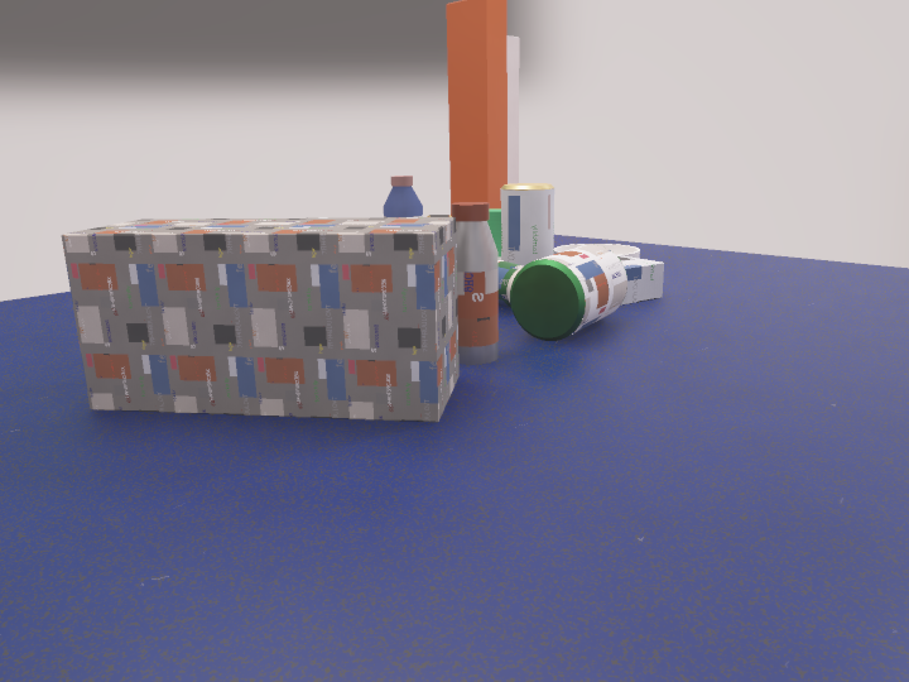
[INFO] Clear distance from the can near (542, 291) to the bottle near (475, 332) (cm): 4.9
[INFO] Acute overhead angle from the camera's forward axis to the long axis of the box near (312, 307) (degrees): 81
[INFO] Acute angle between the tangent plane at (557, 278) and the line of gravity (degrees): 0
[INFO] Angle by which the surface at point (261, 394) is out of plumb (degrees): 0
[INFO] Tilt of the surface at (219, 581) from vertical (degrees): 90
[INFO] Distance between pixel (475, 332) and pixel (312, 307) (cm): 16.2
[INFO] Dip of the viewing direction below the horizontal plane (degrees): 15
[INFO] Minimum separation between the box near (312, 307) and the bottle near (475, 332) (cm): 3.3
